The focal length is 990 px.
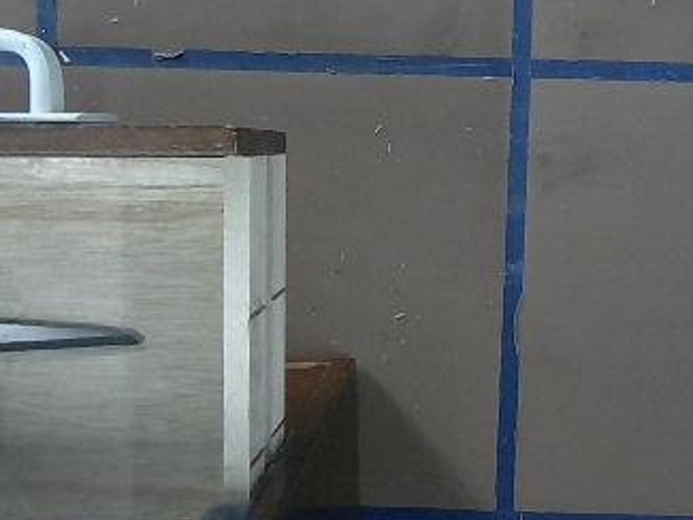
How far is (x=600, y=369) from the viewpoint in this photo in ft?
1.688

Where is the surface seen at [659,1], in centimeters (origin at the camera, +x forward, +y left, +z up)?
(47.9, -15.8, 13.1)

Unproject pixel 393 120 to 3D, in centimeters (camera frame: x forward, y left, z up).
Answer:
(50.8, -2.4, 7.2)

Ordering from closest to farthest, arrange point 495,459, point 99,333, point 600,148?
1. point 99,333
2. point 600,148
3. point 495,459

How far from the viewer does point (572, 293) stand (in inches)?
20.07

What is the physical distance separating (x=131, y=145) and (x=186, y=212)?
0.030 meters

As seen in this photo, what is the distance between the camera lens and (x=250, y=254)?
1.184 feet

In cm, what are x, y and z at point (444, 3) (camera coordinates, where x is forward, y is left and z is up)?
(49.4, -4.9, 13.1)

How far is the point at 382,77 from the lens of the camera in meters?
0.505

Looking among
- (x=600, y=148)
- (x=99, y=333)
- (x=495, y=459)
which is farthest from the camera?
(x=495, y=459)

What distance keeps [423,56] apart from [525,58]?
53 mm

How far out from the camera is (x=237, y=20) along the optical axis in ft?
1.673

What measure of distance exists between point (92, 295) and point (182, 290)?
1.27 inches

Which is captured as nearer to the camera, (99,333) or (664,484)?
(99,333)

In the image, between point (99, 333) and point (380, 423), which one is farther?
point (380, 423)

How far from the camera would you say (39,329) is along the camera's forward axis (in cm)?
37.8

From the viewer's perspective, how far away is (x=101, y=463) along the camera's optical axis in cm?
39.4

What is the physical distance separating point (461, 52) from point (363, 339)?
15.9 cm

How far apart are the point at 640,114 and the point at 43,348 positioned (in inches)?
11.78

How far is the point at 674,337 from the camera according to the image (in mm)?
506

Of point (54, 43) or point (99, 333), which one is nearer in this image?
point (99, 333)

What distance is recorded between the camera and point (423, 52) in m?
0.500

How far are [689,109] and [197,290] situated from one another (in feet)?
0.884
